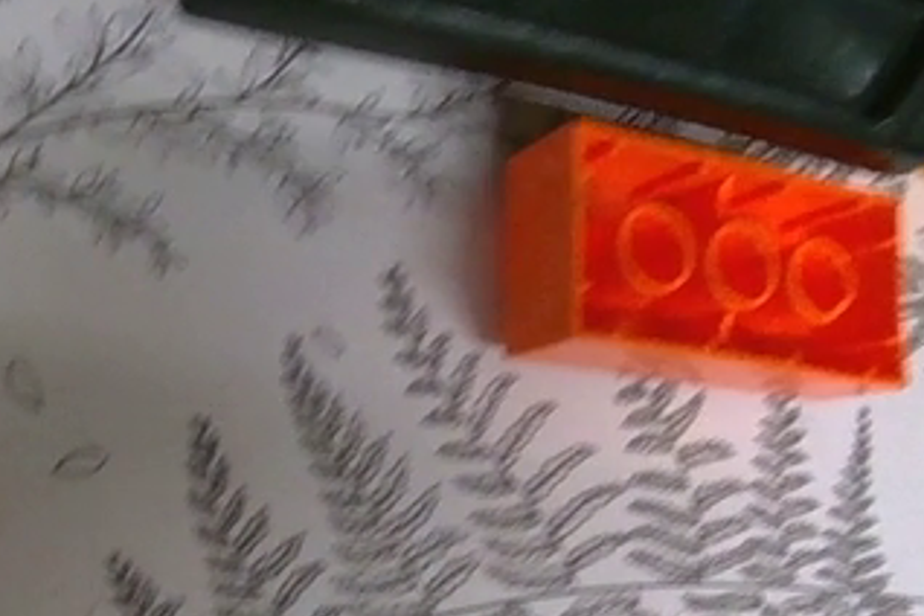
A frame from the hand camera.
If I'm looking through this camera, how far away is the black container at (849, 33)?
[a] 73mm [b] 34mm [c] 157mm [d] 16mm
c
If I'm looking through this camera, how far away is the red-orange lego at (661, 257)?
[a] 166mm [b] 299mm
a
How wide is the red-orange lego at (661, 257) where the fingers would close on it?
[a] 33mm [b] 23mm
a
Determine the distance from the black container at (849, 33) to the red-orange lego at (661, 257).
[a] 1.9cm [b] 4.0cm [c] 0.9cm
b
